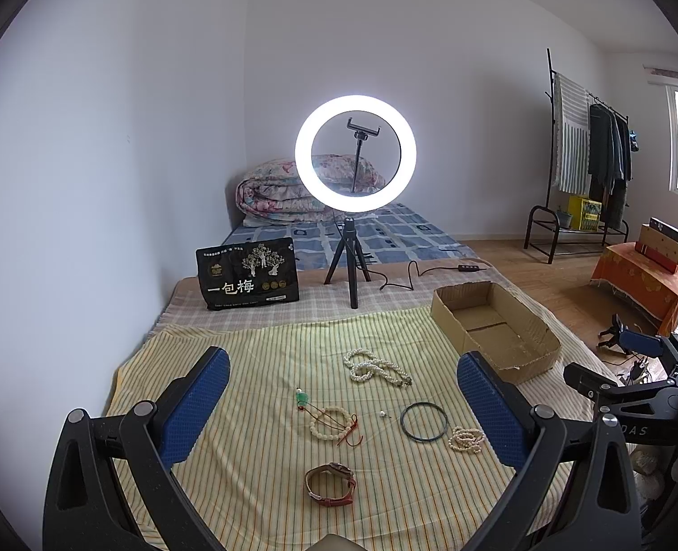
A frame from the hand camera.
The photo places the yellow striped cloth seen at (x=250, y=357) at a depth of 18.6 inches.
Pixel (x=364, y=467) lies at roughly 11.3 inches from the camera.
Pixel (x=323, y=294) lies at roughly 27.1 inches from the camera.
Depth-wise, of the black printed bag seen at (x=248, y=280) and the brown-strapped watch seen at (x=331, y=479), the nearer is the brown-strapped watch.
